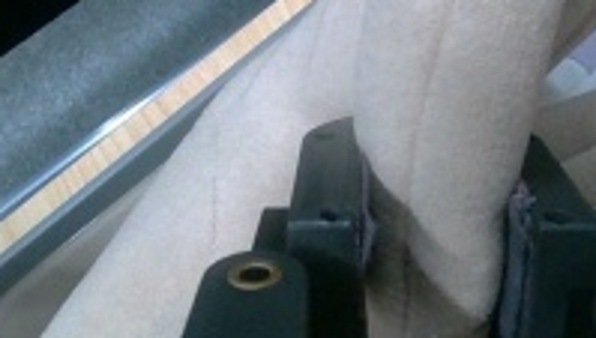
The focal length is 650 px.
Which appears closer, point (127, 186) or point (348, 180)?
point (348, 180)

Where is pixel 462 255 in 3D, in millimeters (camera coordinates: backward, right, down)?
(-85, 22, 11)

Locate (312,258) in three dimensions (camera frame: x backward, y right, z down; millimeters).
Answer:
(-73, 2, 10)

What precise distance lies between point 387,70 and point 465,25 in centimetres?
1.2

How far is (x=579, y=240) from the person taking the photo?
6.9cm

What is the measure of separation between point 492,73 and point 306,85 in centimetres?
3.8

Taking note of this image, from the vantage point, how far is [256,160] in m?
0.117

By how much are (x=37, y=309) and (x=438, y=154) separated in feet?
0.662

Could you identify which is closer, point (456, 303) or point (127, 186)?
point (456, 303)

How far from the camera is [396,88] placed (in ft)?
0.275

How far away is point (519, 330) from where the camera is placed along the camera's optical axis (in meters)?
0.078

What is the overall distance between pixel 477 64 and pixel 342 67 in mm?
26

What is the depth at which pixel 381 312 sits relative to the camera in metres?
0.091

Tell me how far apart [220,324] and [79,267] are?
19.4 cm

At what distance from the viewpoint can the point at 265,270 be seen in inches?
2.74

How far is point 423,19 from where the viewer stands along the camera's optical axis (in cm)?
8.0

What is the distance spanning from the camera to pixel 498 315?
0.085 meters

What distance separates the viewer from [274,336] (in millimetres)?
60

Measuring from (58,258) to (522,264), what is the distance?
195 mm

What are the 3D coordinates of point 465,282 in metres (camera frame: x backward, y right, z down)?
(-0.086, 0.022, 0.015)
